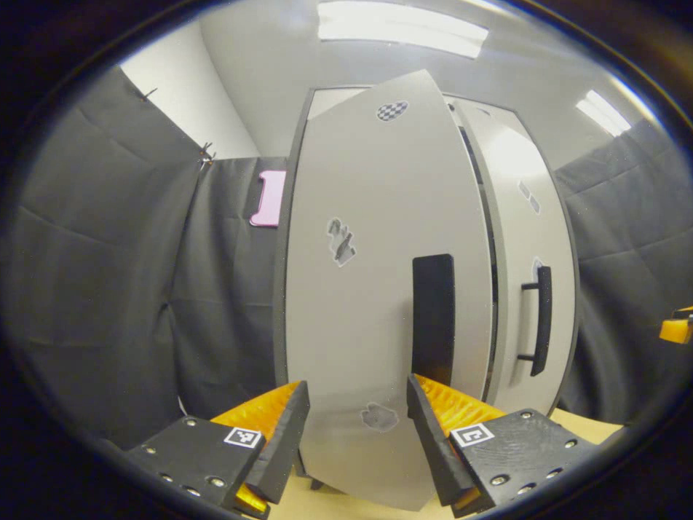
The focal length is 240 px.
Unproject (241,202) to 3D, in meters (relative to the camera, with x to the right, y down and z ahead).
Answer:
(-0.537, -0.336, 1.070)

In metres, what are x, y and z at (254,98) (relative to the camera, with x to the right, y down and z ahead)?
(-0.966, -1.908, 1.726)

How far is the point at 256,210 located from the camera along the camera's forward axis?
107.2cm

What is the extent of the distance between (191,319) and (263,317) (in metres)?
0.342

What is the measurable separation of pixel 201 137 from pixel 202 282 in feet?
4.752

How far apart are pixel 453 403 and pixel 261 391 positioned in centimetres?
101.8

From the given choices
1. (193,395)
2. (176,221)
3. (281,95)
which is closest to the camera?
(193,395)

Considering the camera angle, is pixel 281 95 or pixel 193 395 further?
pixel 281 95

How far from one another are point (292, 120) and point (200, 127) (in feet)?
3.794

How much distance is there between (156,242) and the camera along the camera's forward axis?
2.544 feet

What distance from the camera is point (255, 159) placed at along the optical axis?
1164 mm

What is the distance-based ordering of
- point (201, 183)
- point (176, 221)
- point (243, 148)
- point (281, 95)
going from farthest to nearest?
1. point (243, 148)
2. point (281, 95)
3. point (201, 183)
4. point (176, 221)

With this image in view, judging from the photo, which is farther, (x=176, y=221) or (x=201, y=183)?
(x=201, y=183)

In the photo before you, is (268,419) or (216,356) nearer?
(268,419)

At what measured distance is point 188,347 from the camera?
794 millimetres

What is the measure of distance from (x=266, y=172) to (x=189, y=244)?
0.587m

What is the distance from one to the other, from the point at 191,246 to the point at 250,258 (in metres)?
0.319

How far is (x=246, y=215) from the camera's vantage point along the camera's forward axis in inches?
41.57

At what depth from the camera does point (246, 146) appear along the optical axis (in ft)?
7.353

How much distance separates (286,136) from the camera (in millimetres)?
2454

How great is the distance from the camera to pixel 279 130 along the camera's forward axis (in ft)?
7.622

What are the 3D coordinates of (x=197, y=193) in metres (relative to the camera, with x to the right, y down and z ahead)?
(-0.802, -0.409, 1.023)

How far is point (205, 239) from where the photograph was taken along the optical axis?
0.969 meters
